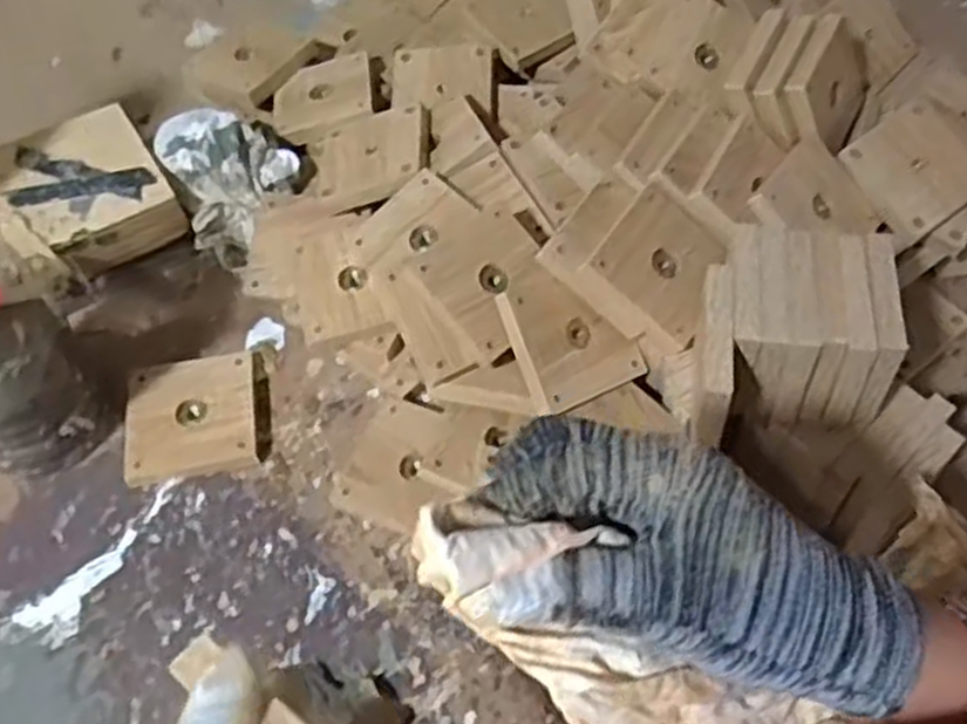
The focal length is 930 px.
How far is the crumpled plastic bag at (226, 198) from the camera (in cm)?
71.7
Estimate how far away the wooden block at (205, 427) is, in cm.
63.0
